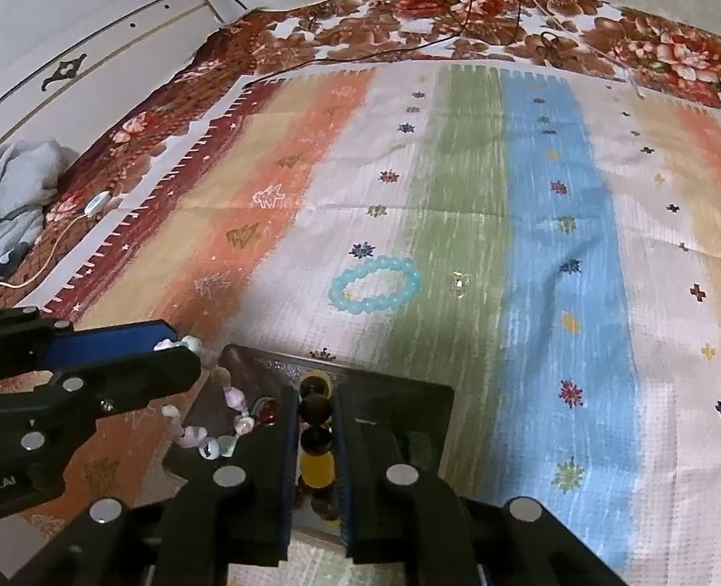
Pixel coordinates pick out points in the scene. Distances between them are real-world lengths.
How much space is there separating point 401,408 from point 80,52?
1082 mm

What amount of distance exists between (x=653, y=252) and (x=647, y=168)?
0.506ft

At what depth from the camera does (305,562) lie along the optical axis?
0.203 metres

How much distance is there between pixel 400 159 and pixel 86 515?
46.1 centimetres

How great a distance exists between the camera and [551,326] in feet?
0.933

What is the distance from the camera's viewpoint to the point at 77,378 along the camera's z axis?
0.323ft

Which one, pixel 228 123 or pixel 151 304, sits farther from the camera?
pixel 228 123

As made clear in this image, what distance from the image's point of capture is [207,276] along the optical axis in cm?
37.6

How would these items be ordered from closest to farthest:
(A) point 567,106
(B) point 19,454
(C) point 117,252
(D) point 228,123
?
(B) point 19,454 < (C) point 117,252 < (A) point 567,106 < (D) point 228,123

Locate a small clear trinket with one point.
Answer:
(458, 280)

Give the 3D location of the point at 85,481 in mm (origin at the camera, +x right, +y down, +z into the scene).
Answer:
(-219, 154, 240)

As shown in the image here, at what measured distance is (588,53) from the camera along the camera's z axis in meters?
0.624

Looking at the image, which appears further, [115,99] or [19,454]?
[115,99]

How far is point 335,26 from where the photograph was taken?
829 millimetres

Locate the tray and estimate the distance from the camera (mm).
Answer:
(402, 408), 197 mm

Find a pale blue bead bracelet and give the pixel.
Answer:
(374,285)

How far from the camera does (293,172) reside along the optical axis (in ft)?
1.549

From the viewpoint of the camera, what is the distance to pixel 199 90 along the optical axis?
29.85 inches

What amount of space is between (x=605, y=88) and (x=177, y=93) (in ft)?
2.908

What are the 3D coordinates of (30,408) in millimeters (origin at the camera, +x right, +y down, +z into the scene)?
(-88, 31, 77)

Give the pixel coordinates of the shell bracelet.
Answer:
[212, 406]
